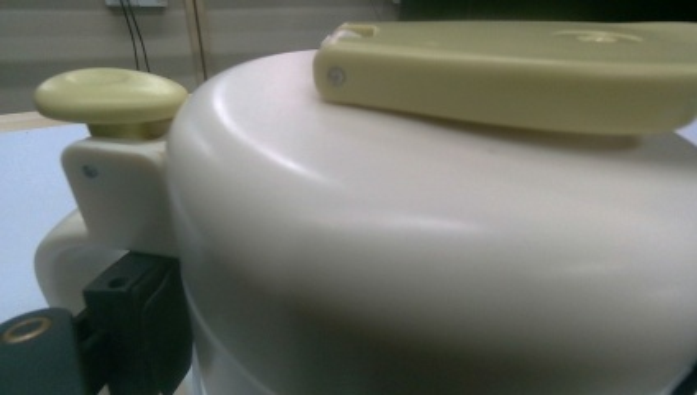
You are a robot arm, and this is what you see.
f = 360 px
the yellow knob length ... 2.0 centimeters
